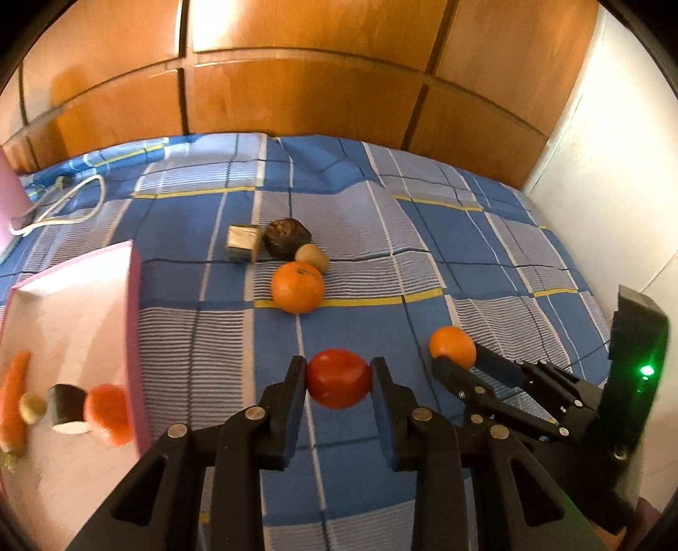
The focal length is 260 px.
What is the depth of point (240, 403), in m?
0.149
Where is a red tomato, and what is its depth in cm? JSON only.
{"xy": [337, 375], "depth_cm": 10.6}
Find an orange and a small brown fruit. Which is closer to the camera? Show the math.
Orange: pixel (297, 285), depth ~ 18.1 cm
Small brown fruit: pixel (309, 253), depth ~ 21.0 cm
Comparison: 18.1 < 21.0
Closer: orange
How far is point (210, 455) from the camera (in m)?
0.062
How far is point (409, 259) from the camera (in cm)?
23.6
